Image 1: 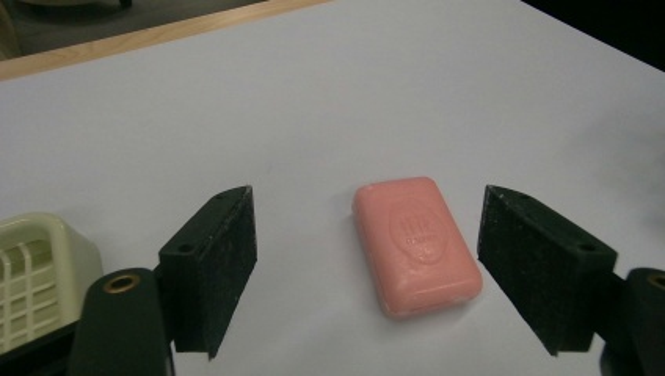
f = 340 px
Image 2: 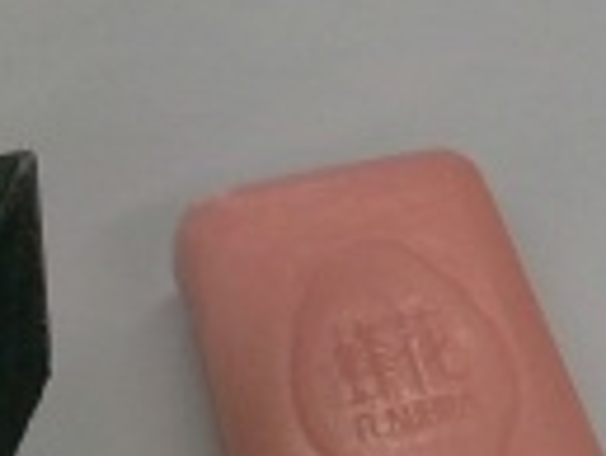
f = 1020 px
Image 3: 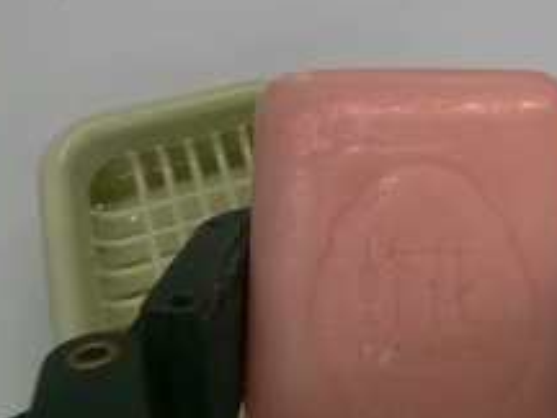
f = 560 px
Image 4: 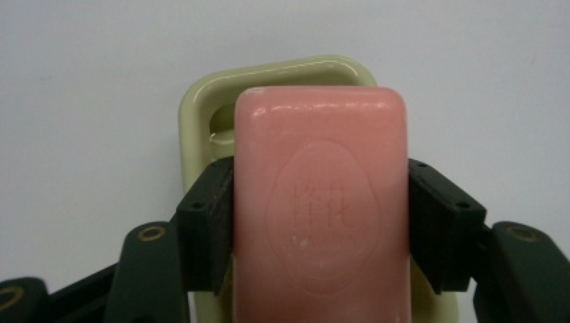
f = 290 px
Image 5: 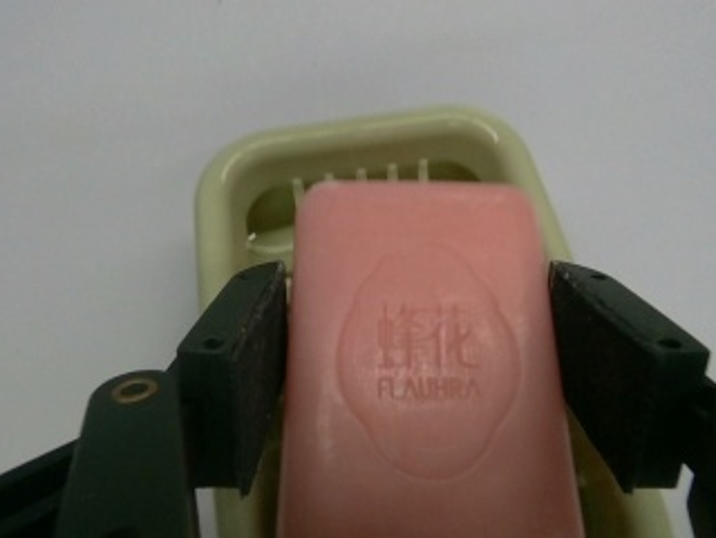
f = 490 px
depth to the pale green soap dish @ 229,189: 12cm.
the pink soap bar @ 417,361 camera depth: 7cm.
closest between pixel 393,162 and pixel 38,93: Pixel 393,162.
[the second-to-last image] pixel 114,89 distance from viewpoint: 16cm.
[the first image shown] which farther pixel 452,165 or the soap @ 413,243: Pixel 452,165.
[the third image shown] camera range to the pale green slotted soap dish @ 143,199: 18cm.
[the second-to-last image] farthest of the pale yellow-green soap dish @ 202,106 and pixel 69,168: Pixel 69,168.
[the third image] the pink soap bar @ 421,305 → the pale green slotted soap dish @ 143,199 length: 13cm.
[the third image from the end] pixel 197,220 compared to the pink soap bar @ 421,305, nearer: The pink soap bar @ 421,305.
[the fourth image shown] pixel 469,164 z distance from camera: 15cm.
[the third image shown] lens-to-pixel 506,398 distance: 7cm.
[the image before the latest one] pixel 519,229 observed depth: 7cm.
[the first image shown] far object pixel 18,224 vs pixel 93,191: Pixel 93,191.
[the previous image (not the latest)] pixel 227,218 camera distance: 8cm.
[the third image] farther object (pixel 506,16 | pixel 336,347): Pixel 506,16.
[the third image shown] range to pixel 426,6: 23cm.
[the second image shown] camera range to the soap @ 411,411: 15cm.
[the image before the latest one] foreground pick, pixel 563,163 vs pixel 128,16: Pixel 563,163.
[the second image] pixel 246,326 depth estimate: 15cm.
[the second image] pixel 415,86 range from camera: 21cm.
